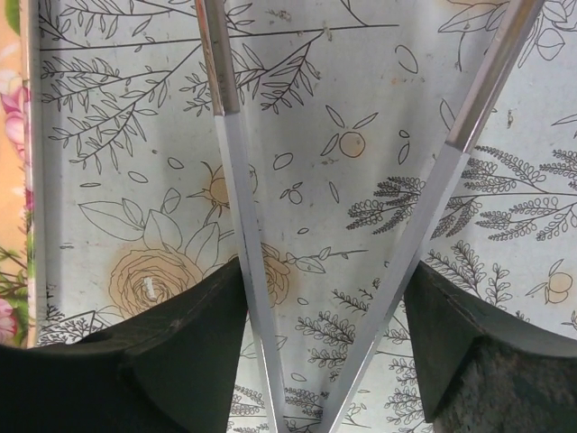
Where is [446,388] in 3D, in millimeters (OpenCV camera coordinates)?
(35, 38, 82)

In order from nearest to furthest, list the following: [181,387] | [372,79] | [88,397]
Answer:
[88,397]
[181,387]
[372,79]

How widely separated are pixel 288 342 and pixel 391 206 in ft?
0.23

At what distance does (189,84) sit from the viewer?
0.14 meters

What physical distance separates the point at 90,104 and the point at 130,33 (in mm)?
29

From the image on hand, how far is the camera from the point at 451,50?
4.94 inches

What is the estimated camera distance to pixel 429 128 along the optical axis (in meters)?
0.13

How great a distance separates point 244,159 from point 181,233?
3.9cm

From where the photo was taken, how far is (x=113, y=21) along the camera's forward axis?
136mm

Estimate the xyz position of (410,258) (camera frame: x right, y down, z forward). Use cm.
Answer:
(4.6, 1.6, 14.2)

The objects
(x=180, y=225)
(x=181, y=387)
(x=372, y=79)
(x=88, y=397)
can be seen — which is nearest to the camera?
(x=88, y=397)

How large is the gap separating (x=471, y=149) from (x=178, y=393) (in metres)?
0.12

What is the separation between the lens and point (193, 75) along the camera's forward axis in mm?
138

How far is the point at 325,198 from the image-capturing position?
0.474 ft

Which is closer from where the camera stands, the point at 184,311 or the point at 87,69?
the point at 184,311

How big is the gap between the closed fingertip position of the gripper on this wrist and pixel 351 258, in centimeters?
1.0

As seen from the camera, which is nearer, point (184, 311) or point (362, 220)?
point (184, 311)

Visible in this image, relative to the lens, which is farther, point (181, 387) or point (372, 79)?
point (372, 79)

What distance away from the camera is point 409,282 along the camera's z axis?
0.420 ft

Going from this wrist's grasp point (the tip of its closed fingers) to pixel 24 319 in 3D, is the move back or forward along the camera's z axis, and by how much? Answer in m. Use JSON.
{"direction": "forward", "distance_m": 0.022}

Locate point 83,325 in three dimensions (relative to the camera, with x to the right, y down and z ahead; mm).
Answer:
(-85, 46, 172)

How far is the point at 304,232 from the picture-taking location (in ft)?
0.49

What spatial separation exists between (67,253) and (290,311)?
9.1 cm

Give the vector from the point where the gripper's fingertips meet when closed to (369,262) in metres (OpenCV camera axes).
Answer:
(0.017, -0.002, 0.001)

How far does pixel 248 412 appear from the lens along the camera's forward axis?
0.17m

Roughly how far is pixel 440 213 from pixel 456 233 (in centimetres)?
1.1

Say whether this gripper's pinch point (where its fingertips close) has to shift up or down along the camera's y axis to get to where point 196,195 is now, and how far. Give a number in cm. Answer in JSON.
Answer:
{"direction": "up", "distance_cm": 2.8}
